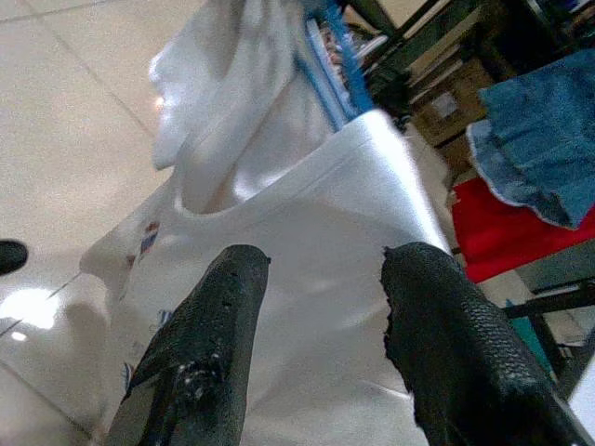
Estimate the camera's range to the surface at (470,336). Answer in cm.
6.1
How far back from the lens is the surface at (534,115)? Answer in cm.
95.1
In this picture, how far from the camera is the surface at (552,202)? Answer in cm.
86.3
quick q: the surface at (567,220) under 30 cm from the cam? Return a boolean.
False
